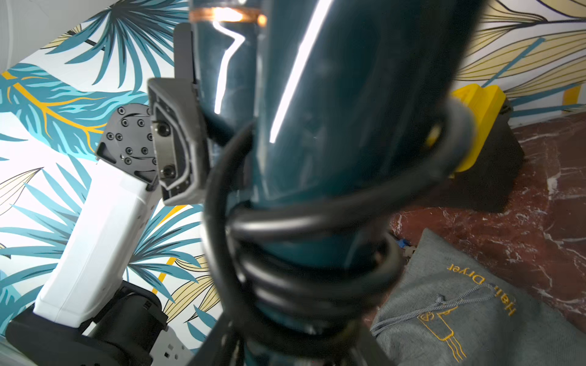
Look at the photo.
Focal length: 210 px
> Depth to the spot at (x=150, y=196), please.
roughly 0.212 m
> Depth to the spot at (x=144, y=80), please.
roughly 0.594 m
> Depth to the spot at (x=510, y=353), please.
roughly 0.244 m
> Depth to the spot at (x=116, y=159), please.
roughly 0.191 m
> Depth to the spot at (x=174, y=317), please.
roughly 0.579 m
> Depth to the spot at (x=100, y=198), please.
roughly 0.202 m
